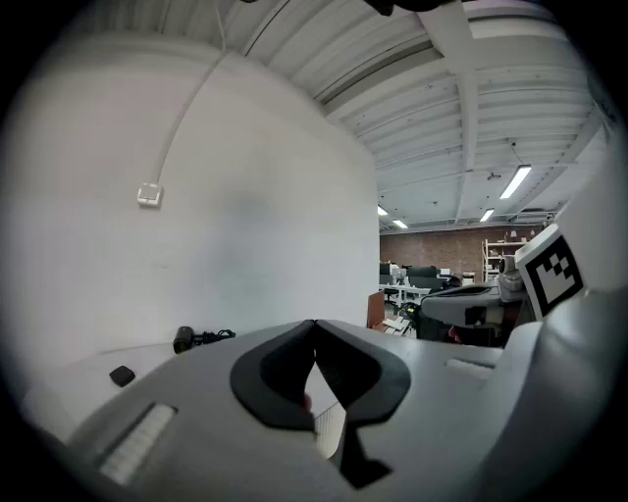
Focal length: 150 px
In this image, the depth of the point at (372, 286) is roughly 155.0 centimetres.
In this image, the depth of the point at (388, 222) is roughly 482.2 centimetres.
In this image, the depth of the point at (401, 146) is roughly 157.9 centimetres.
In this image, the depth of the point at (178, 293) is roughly 45.2 centimetres.
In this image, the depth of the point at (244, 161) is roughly 64.9 centimetres.
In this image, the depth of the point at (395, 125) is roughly 127.2 centimetres.
